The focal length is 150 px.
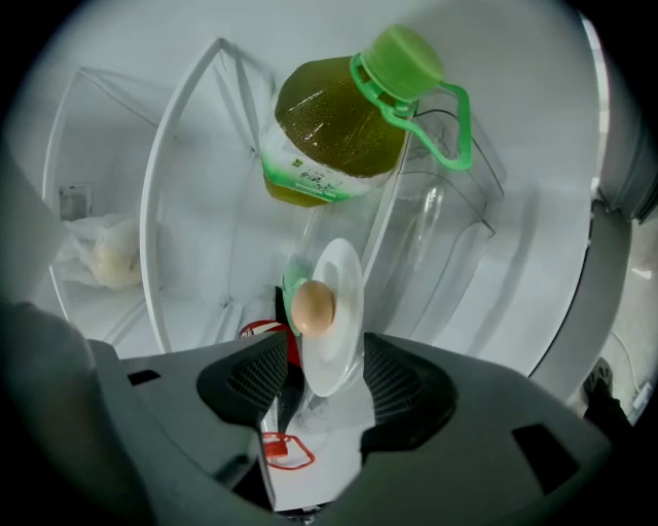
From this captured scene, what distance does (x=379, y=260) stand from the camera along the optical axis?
12.3cm

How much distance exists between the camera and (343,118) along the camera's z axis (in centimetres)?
6.2

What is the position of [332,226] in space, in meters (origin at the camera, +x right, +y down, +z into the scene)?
(0.008, -0.061, 0.279)

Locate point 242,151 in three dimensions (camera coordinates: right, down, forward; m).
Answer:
(-0.190, -0.239, 0.276)

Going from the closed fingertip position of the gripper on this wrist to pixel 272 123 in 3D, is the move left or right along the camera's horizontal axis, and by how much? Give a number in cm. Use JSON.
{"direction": "left", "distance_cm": 2.5}

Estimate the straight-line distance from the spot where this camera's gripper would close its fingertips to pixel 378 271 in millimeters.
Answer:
68

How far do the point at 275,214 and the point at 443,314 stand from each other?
0.373 m

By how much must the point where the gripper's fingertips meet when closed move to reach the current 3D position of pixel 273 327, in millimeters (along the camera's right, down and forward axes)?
(-80, 56, 124)

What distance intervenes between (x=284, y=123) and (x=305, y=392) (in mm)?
276

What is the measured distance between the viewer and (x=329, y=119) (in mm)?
63

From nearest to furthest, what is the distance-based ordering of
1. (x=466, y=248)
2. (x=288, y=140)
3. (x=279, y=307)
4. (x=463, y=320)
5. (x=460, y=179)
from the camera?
1. (x=288, y=140)
2. (x=460, y=179)
3. (x=466, y=248)
4. (x=463, y=320)
5. (x=279, y=307)

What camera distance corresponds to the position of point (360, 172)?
90 mm

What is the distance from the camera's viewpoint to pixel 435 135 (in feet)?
0.289

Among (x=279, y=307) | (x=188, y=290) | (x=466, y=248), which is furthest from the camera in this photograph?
(x=188, y=290)

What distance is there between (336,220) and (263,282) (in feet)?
0.852

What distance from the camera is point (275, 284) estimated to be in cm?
40.1

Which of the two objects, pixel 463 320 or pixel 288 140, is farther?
pixel 463 320

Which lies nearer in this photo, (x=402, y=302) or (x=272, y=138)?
(x=272, y=138)

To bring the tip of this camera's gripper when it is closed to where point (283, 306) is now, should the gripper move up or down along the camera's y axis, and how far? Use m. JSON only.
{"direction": "down", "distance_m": 0.042}

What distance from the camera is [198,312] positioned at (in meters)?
0.309

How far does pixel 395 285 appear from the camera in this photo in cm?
12.9

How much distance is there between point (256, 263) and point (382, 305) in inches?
13.19

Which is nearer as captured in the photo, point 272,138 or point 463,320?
point 272,138

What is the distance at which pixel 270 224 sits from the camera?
35.6 cm

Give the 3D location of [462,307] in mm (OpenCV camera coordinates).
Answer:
(171, 61, 158)

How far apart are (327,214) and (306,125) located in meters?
0.228

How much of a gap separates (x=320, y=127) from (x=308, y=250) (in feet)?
0.921
